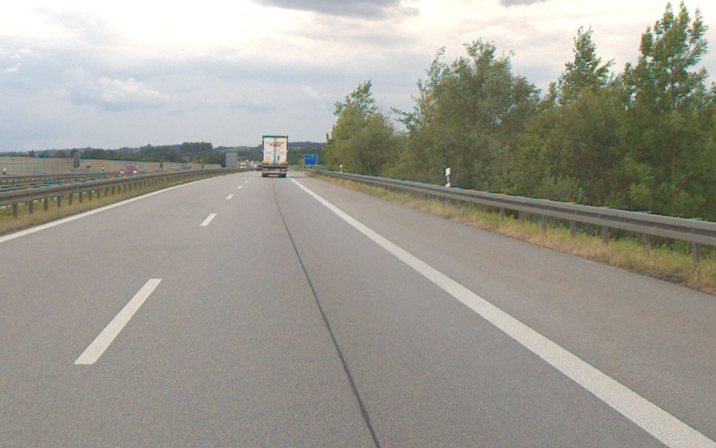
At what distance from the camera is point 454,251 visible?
19212 mm

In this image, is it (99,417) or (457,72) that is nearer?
(99,417)

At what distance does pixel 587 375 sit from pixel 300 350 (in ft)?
7.32

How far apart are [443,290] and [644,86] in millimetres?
22699

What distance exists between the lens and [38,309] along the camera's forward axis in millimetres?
11259

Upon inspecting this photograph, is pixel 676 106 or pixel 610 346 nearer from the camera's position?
pixel 610 346

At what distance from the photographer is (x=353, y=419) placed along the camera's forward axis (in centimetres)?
674

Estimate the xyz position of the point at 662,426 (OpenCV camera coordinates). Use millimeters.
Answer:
(1775, 1117, 6777)

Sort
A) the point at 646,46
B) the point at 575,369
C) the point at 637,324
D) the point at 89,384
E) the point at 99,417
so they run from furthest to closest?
the point at 646,46, the point at 637,324, the point at 575,369, the point at 89,384, the point at 99,417

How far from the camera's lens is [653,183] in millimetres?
34272

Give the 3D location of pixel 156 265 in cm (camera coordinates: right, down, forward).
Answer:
(-291, 57, 1612)

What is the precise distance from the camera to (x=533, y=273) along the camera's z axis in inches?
615

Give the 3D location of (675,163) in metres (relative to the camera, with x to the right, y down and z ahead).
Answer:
(9.69, -1.77, 35.07)

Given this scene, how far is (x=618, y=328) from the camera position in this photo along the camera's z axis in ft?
35.1

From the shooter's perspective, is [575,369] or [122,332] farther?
[122,332]

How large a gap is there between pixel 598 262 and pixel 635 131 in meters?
18.1

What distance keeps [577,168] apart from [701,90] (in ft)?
23.4

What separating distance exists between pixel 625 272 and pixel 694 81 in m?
19.8

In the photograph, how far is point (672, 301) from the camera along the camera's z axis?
12.7 meters

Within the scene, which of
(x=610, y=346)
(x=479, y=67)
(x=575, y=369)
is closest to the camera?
(x=575, y=369)

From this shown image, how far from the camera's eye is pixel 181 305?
38.2ft

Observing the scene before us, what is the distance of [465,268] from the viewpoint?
53.5 ft

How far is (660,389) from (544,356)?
1425mm
